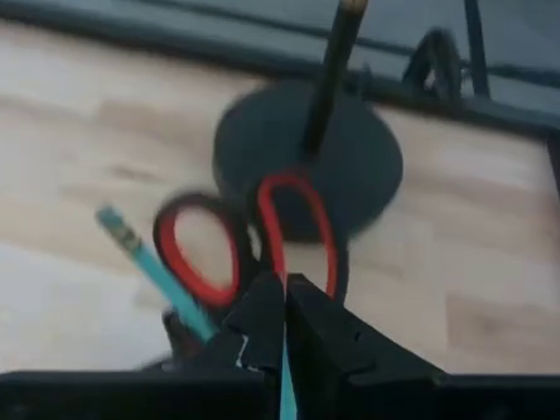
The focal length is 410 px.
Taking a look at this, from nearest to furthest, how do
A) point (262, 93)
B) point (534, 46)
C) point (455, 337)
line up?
point (455, 337)
point (262, 93)
point (534, 46)

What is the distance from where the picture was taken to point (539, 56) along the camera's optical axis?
209.2cm

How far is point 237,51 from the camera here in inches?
15.95

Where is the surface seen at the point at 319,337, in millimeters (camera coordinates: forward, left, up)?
(71, -7, -22)

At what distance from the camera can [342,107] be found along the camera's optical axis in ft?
1.196

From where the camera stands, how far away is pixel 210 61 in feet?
1.324

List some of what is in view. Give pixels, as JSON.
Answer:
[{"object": "teal pen", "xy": [141, 261]}]

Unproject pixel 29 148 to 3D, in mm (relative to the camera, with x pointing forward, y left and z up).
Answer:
(319, 206, 51)

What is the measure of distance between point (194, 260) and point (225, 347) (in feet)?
0.769

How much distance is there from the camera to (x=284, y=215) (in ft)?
0.976

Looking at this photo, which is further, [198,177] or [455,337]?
[198,177]

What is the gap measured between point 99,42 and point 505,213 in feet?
1.349

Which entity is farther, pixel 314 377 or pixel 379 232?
pixel 379 232

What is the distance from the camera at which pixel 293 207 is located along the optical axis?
0.990 ft

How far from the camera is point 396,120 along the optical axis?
0.400 metres

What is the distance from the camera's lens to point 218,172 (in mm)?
313

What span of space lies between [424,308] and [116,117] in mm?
295

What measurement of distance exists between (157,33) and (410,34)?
1.911m
